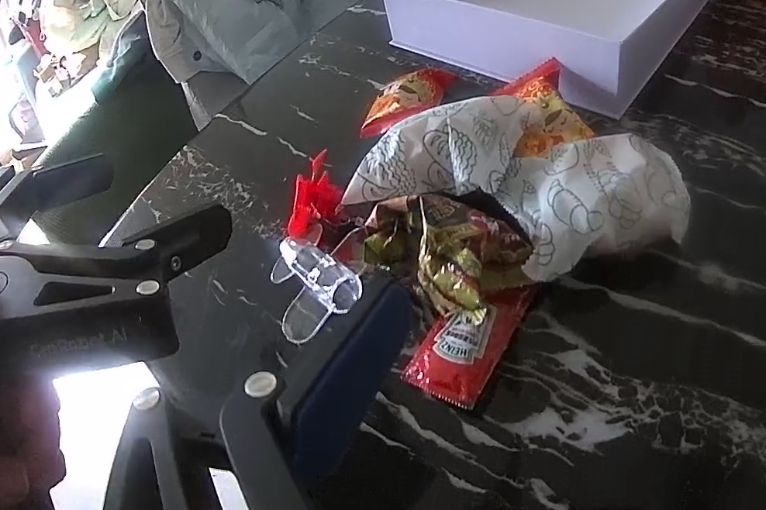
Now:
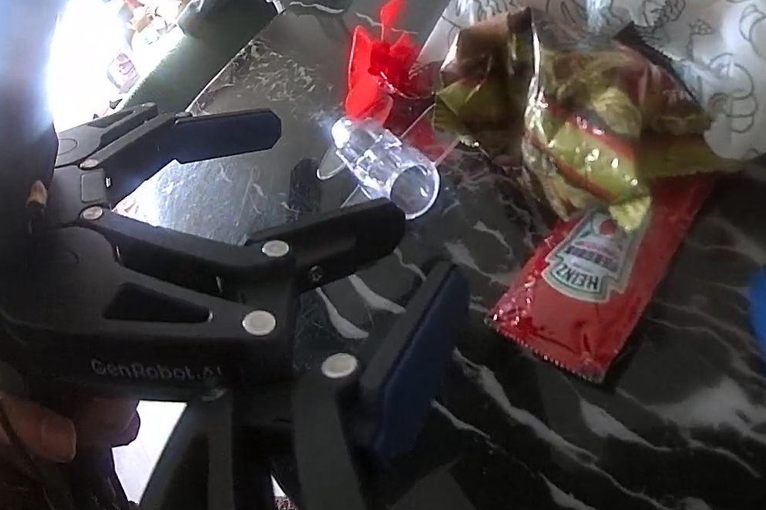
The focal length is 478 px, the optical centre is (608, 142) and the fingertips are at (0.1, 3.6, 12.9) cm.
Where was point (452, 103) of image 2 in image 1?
[375, 248]
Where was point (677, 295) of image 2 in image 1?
[515, 359]
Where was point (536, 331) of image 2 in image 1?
[432, 381]
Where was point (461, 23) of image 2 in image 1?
[371, 180]
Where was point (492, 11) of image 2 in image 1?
[392, 174]
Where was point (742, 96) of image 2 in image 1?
[545, 243]
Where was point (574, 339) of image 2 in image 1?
[454, 385]
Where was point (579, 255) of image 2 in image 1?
[454, 336]
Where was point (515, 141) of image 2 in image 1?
[412, 269]
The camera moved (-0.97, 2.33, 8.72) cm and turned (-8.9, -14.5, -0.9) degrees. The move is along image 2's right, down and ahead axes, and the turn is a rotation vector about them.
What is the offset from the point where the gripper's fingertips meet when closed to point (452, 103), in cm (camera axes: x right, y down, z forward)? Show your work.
In image 1: (375, 248)
Lens distortion: too large to triangulate
Depth ≈ 11.8 cm
Right of the camera ≈ -4.0 cm
Down from the camera ≈ -1.0 cm
From the fingertips = (right, down, depth) - fingertips = (-4.0, -1.0, 11.8) - (0.1, 3.6, 12.9) = (-4.1, -4.6, -1.1) cm
Would the fingertips close on that exact spot? no
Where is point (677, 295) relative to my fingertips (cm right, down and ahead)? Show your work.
In image 1: (515, 359)
Lens distortion: too large to triangulate
Depth ≈ 12.8 cm
Right of the camera ≈ 1.9 cm
Down from the camera ≈ 4.3 cm
From the fingertips = (right, down, depth) - fingertips = (1.9, 4.3, 12.8) - (0.1, 3.6, 12.9) = (1.8, 0.7, -0.1) cm
Would the fingertips close on that exact spot? yes
